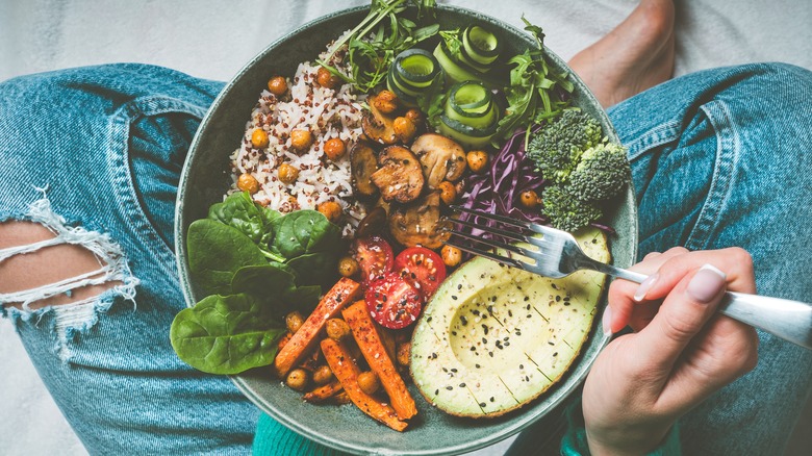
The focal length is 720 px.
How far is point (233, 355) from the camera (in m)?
0.341
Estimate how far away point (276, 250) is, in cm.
35.7
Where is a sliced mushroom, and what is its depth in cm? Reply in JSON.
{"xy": [419, 223], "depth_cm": 36.4}
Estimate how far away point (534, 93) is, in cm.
34.5
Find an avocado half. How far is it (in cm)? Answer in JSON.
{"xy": [504, 332], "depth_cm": 35.0}
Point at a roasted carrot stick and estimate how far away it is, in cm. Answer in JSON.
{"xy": [379, 358], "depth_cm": 34.9}
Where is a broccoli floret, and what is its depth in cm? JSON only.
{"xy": [563, 144], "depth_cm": 33.7}
